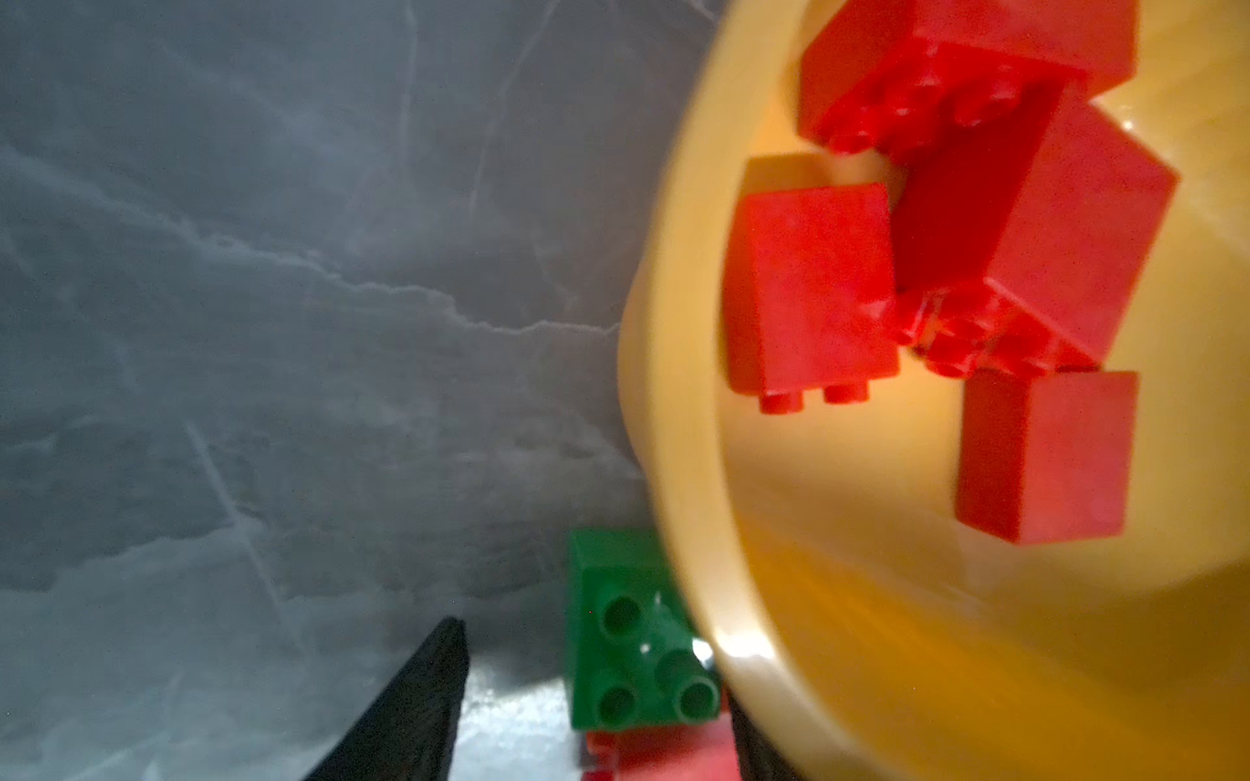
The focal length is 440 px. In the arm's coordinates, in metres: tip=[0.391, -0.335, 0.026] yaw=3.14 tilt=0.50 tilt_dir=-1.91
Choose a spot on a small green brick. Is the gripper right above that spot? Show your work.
Small green brick: at (632, 643)
Going straight down, the gripper lands at: (602, 645)
Gap right in the picture ≈ 0.004 m
Gap up in the picture ≈ 0.006 m
Picture right, in the arm's axes = (cos(yaw), sin(yaw)) = (cos(3.14), sin(3.14)) = (-1.000, 0.002)
Picture up, in the arm's axes = (-sin(yaw), cos(yaw)) = (-0.002, -1.000)
Move = gap right × picture right + gap up × picture up = 0.004 × (-1.000, 0.002) + 0.006 × (-0.002, -1.000) = (-0.004, -0.006) m
Goal = tip + move = (0.391, -0.335) + (-0.004, -0.006) = (0.387, -0.341) m
Length of the move = √((-0.004)² + (-0.006)²) = 0.007 m
Lined up (within 0.02 m)? 0.007 < 0.02, so yes
